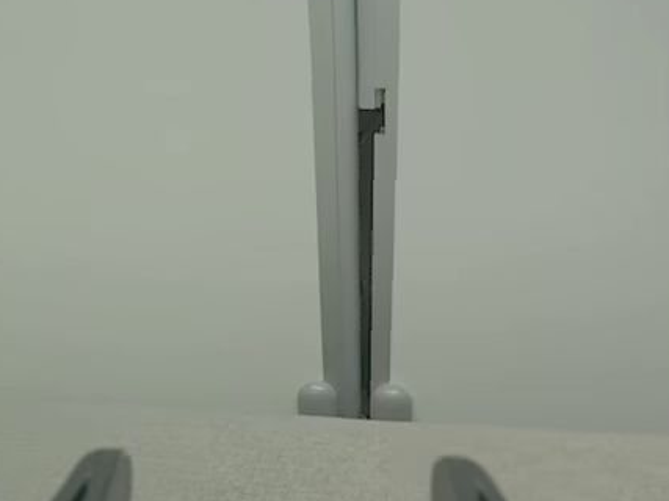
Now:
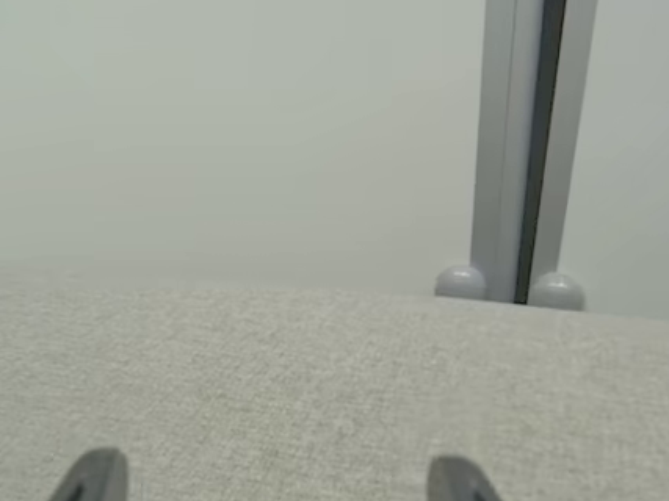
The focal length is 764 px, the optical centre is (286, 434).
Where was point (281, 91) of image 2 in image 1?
[162, 249]
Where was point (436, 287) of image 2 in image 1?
[297, 400]
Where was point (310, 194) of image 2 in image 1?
[191, 327]
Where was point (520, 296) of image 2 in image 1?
[365, 399]
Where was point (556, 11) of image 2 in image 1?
[367, 192]
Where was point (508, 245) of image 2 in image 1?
[350, 361]
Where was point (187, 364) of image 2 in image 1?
hidden
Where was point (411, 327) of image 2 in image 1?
[263, 440]
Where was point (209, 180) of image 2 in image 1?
[106, 317]
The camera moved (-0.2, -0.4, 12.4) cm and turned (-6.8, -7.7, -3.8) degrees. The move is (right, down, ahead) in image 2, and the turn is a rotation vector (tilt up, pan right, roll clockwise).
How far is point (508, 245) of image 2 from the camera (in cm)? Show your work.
Same point in image 1: (350, 361)
Lens distortion: small
Corrected for the turn = (350, 361) rotated by (6.8, 7.7, 3.8) degrees = (465, 273)
Disparity in x = 465 − 508 = -43 px
Pixels from centre = 465 − 286 = 179 px
Depth = (focal length × move right − pixels from centre × move ahead) / disparity = (764 × (-0.2) − 179 × 12.4) / (-43) = (-152.8 − 2219.6) / (-43) = -2372.4 / (-43) = 55.2 cm
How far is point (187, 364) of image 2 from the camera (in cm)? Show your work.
Same point in image 1: hidden, so can't triangulate
Depth by eye ≈ 26.4 cm
